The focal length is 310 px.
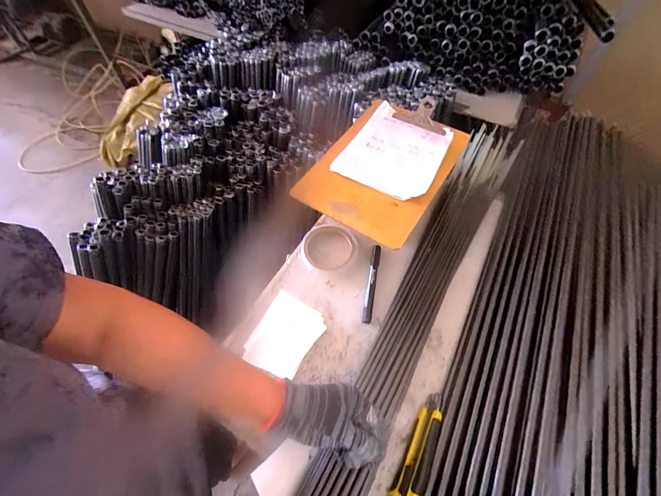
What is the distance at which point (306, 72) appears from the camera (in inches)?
31.98

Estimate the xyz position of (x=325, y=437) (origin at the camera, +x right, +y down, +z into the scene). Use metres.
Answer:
(-0.005, 0.191, 0.314)

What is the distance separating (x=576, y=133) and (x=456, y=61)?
323mm

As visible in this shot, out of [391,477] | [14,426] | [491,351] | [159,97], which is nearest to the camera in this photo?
[14,426]

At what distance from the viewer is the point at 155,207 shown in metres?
0.672

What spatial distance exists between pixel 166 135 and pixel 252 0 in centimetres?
47.3

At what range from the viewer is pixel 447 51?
0.761 metres

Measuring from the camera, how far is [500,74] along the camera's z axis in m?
0.760

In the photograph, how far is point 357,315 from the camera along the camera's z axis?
500 mm

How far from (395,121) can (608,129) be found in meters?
0.488

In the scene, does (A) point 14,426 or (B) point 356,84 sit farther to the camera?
(B) point 356,84

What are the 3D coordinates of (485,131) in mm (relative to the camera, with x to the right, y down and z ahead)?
(340, -255, 682)

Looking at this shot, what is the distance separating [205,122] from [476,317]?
2.476 ft

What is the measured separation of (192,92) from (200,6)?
337mm

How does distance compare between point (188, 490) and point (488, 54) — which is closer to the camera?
point (188, 490)

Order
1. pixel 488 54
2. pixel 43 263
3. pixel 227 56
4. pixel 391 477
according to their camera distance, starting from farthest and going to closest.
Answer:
1. pixel 227 56
2. pixel 488 54
3. pixel 391 477
4. pixel 43 263

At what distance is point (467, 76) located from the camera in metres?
0.794

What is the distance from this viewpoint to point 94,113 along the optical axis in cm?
185.7

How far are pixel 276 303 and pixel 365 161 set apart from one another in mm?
275

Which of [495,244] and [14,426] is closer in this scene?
[14,426]

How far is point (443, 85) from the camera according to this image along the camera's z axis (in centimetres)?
73.4

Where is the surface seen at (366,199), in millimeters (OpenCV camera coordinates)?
(56, -74, 477)

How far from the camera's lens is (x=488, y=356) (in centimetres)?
47.1
